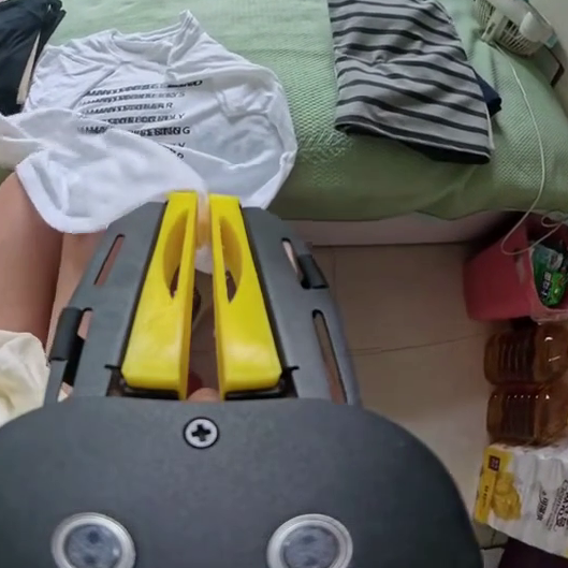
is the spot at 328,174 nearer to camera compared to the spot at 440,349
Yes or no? Yes.
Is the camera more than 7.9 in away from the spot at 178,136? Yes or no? Yes.
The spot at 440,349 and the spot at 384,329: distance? 8.2 in.
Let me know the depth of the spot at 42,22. 13.1 in.
